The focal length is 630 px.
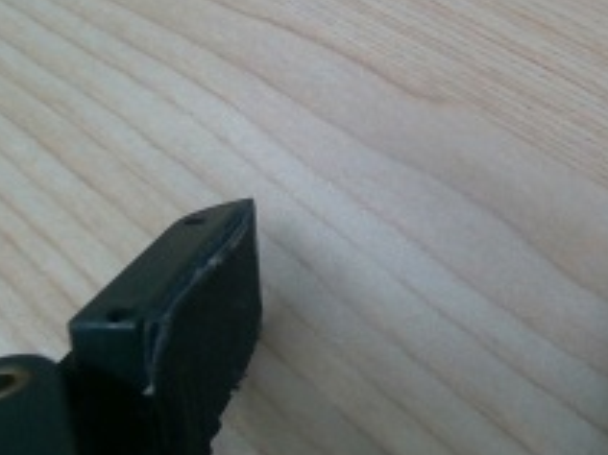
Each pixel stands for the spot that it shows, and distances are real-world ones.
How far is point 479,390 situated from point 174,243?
0.172ft

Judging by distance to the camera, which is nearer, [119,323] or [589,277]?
[119,323]

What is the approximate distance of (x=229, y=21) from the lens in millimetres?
143

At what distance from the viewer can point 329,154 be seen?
12.3 centimetres

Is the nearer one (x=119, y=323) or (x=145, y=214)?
(x=119, y=323)

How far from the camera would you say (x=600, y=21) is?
0.128 m

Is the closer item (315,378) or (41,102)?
(315,378)

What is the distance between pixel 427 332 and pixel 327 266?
0.071 feet

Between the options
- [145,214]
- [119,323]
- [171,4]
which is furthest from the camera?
[171,4]

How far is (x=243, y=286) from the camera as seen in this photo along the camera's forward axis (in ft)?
0.298

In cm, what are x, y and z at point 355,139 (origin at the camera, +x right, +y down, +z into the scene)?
(1.1, -1.7, 12.4)

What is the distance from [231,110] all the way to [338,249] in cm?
3.9

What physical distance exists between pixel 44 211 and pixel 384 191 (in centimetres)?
6.4

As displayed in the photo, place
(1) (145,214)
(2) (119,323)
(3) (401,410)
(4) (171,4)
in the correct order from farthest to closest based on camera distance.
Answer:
(4) (171,4), (1) (145,214), (3) (401,410), (2) (119,323)

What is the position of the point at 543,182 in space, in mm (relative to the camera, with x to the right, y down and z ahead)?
(45, -8, 113)

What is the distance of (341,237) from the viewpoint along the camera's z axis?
11.5 centimetres

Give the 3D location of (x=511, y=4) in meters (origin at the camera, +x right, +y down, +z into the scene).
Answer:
(0.046, -0.050, 0.134)

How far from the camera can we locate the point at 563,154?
0.376ft

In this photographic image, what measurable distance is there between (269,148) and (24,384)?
69 millimetres

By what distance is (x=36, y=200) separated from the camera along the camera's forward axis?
0.129 meters

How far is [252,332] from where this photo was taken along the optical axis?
102 millimetres

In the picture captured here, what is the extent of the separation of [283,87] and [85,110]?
0.041 meters

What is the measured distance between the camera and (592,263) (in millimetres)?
104
